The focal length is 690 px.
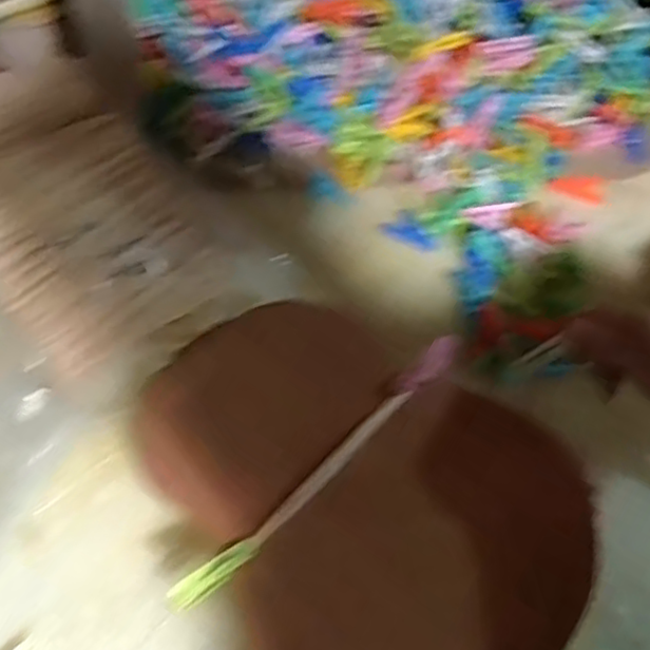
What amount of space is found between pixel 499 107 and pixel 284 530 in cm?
52.6

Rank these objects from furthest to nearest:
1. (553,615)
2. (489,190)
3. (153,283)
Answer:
(489,190), (153,283), (553,615)

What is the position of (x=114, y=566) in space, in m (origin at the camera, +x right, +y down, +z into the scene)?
(-0.155, 0.178, 0.510)

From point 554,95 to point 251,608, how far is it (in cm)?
61.5

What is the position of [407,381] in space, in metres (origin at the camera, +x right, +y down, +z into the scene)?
(0.062, 0.043, 0.522)

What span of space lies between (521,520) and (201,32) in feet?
1.906

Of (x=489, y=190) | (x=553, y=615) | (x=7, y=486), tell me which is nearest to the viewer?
(x=553, y=615)

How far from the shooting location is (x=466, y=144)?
0.747 m

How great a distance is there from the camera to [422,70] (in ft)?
2.435

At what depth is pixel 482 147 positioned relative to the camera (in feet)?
2.453

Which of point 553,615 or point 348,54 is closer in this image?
point 553,615

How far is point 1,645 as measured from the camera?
0.479m

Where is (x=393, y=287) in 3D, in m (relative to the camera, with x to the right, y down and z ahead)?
(0.064, -0.035, 0.652)

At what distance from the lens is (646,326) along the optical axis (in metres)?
0.469

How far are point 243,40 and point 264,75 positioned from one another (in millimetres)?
42

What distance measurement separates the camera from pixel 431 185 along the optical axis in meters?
0.710

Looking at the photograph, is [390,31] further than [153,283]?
Yes

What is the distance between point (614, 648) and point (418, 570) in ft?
0.548

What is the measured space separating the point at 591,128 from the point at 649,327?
0.367 m

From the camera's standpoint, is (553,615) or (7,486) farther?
(7,486)

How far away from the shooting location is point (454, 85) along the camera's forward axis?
2.471 ft

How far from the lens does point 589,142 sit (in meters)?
0.750

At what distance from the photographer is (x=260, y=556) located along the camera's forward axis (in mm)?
439
